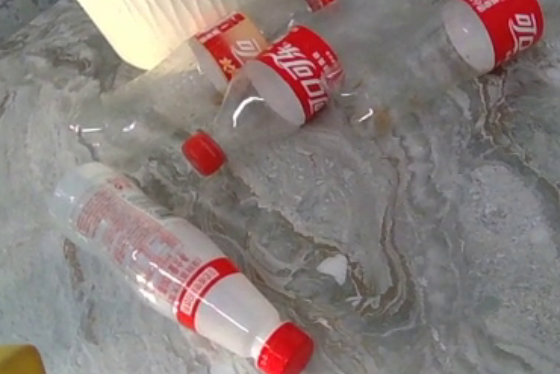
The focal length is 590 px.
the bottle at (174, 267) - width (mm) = 50
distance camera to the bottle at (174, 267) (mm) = 344
